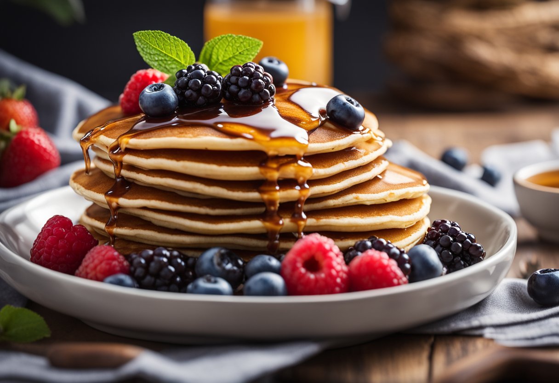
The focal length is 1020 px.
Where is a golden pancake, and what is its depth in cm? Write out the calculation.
Location: (233, 240)
Edge pixels: (80, 221), (421, 238)
Size in pixels = sqrt((421 - 80)^2 + (238 - 221)^2) = 341 px
Real size: about 12.4 cm
Depth = focal length * real size / size in pixels = 1020 * 12.4 / 341 = 37.1 cm
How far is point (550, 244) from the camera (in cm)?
46.4
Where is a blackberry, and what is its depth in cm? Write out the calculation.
Location: (162, 269)
Edge pixels: (130, 265), (195, 274)
Size in pixels = sqrt((195 - 130)^2 + (274 - 265)^2) = 66 px
Real size: about 2.2 cm
Depth = focal length * real size / size in pixels = 1020 * 2.2 / 66 = 34.0 cm
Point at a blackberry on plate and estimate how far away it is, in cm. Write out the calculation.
Location: (380, 247)
Edge pixels: (349, 247), (409, 258)
Size in pixels = sqrt((409 - 349)^2 + (258 - 247)^2) = 61 px
Real size: about 2.1 cm
Depth = focal length * real size / size in pixels = 1020 * 2.1 / 61 = 35.1 cm
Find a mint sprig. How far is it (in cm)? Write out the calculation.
Location: (184, 56)
Edge pixels: (138, 51), (258, 53)
Size in pixels = sqrt((258 - 138)^2 + (53 - 51)^2) = 120 px
Real size: about 4.7 cm
Depth = focal length * real size / size in pixels = 1020 * 4.7 / 120 = 40.0 cm
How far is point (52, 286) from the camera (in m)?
0.341
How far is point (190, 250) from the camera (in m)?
0.368
